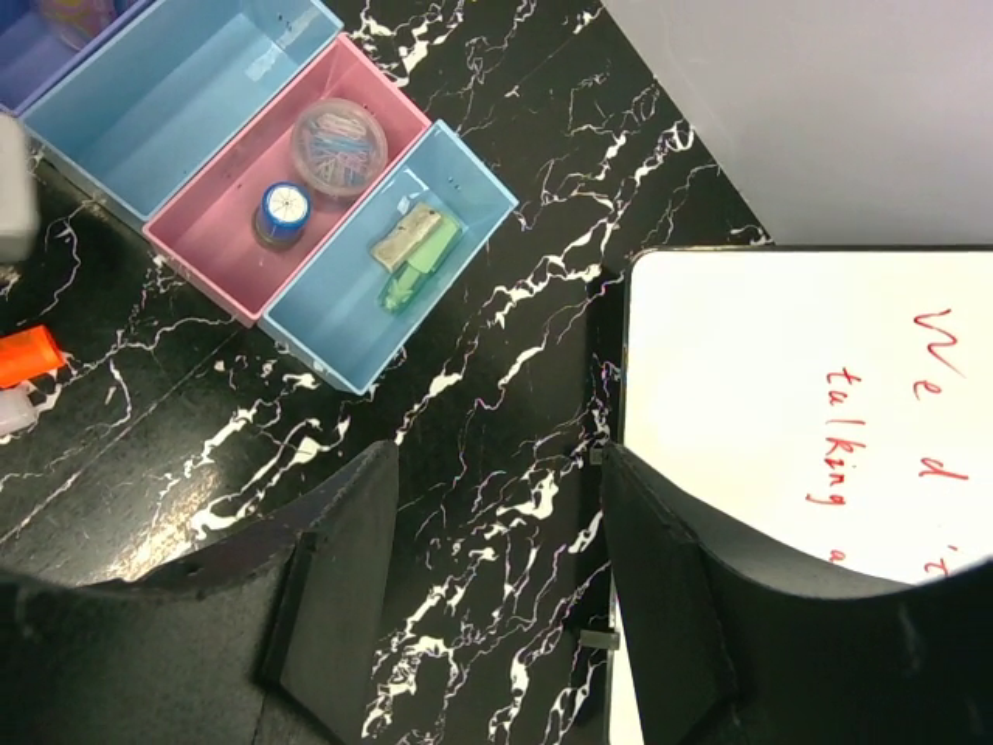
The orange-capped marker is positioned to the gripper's left.
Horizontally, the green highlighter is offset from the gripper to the left.
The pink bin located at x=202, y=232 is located 0.33 m from the end effector's fingertips.
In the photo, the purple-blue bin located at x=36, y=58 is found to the left of the gripper.
